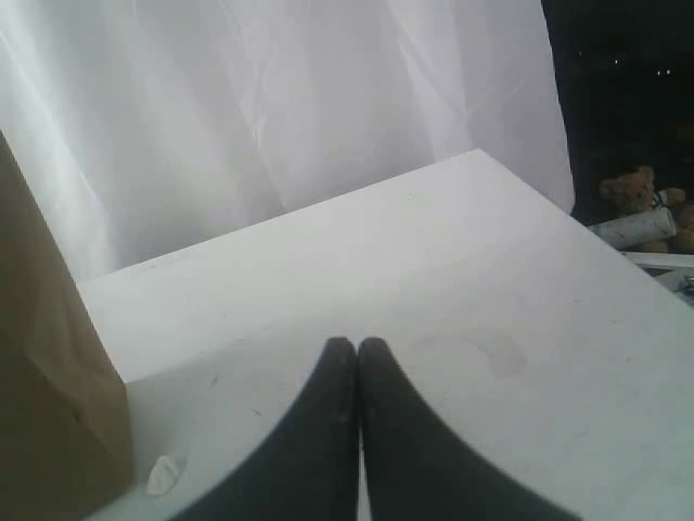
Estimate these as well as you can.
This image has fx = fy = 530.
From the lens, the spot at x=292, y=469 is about 7.0 centimeters away.
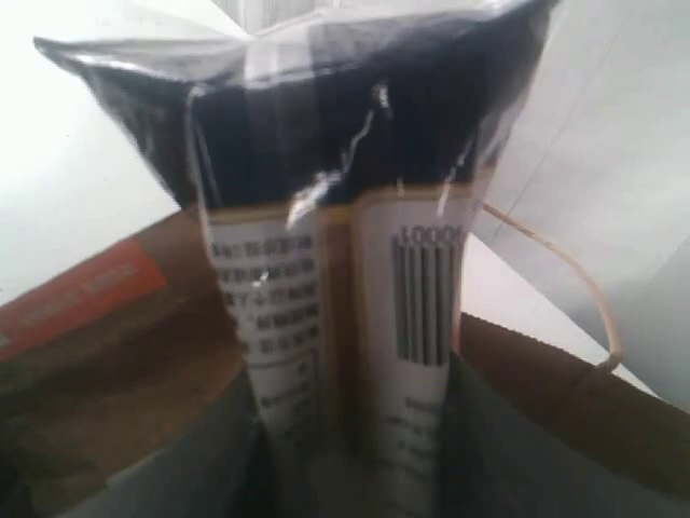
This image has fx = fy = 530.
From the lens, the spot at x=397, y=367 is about 9.0 centimeters away.
